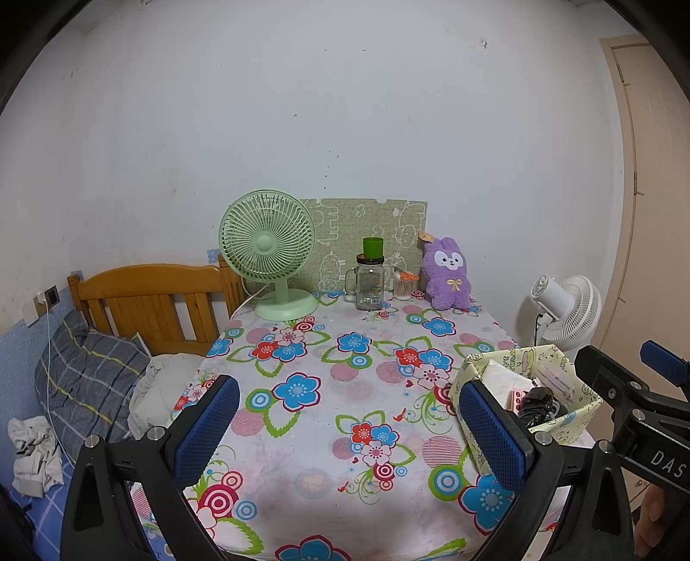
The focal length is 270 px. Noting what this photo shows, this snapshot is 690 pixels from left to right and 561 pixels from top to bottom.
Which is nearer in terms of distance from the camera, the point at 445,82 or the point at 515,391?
the point at 515,391

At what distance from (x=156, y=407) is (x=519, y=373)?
2.398ft

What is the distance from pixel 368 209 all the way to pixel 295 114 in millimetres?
357

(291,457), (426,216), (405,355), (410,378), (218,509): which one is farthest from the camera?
(426,216)

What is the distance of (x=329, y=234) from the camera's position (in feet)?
2.49

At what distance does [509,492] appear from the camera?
0.737ft

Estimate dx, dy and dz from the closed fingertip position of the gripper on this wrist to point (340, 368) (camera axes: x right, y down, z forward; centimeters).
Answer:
(-1.5, 9.0, 35.5)

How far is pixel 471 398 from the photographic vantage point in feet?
0.32

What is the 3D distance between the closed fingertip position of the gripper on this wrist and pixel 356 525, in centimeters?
23.0

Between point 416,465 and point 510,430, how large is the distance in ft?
0.93

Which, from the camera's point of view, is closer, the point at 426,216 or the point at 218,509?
the point at 218,509

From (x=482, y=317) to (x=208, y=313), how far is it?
0.85m

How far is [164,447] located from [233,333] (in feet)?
1.90

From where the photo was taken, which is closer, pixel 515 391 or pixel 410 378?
pixel 515 391

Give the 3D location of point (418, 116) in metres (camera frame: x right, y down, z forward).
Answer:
(0.203, -0.534, 0.612)

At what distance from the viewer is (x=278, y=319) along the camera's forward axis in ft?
2.16

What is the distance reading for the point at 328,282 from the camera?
2.684ft

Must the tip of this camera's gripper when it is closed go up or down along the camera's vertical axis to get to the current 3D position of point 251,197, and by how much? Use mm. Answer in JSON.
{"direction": "up", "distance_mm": 249}

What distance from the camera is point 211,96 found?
54.0 centimetres

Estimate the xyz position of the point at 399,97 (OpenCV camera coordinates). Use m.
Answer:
(0.146, -0.583, 0.585)

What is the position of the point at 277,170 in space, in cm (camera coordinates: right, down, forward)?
(-19.9, -37.1, 66.8)

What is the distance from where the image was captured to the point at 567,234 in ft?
2.50

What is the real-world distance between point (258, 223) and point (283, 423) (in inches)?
15.17

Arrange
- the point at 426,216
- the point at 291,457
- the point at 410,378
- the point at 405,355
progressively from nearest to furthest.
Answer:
the point at 291,457
the point at 410,378
the point at 405,355
the point at 426,216

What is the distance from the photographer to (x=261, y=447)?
1.042 ft

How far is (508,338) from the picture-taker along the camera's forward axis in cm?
55.5

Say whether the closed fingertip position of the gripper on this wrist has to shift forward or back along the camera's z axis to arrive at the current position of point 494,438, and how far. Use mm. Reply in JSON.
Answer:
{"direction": "back", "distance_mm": 57}
